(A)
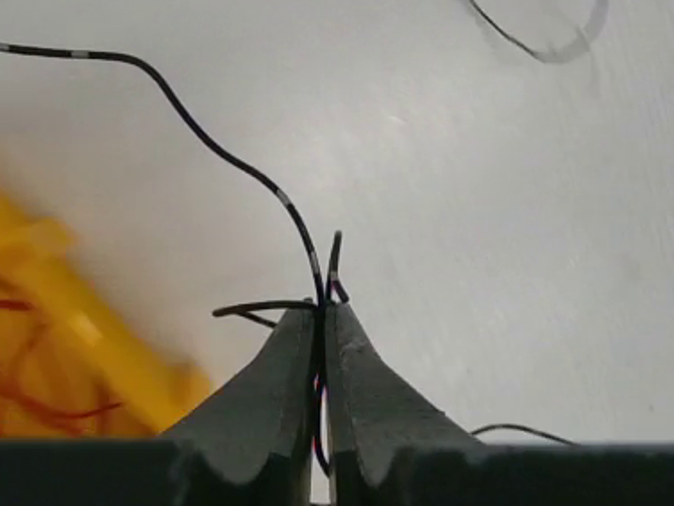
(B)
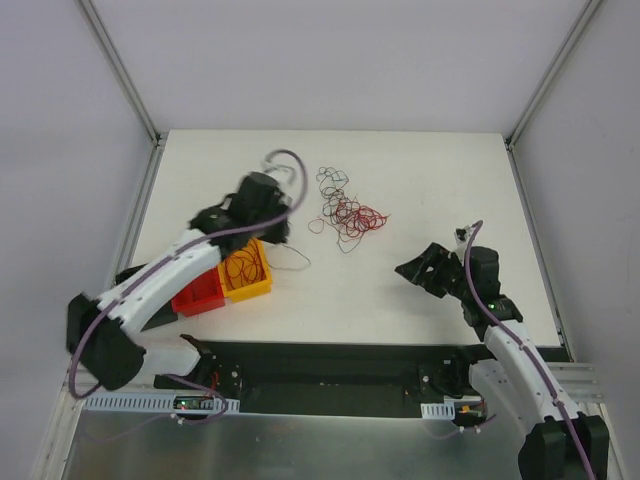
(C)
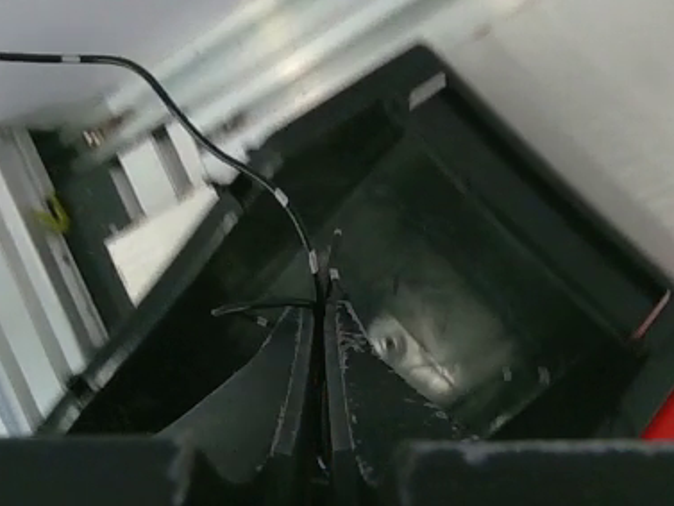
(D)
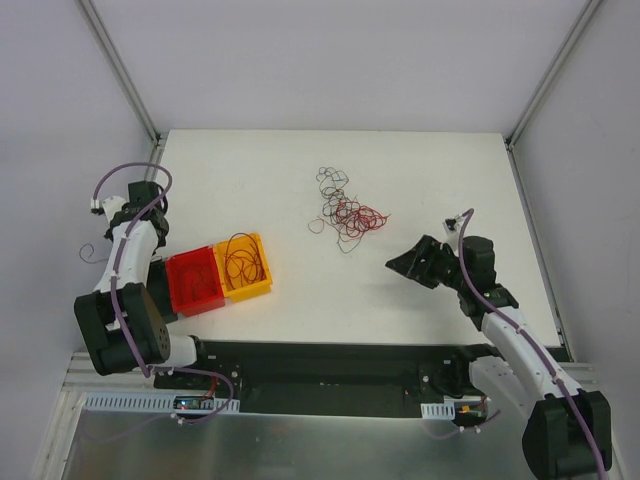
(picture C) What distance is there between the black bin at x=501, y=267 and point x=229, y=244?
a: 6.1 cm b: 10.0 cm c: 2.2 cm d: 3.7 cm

b

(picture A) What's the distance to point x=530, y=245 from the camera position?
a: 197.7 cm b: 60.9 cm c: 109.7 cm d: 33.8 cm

d

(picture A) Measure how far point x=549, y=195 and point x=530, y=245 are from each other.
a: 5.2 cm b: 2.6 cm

b

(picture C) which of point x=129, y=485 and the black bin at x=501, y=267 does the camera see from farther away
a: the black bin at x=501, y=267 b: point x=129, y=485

a

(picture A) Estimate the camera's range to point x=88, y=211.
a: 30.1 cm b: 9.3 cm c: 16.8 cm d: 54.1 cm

a

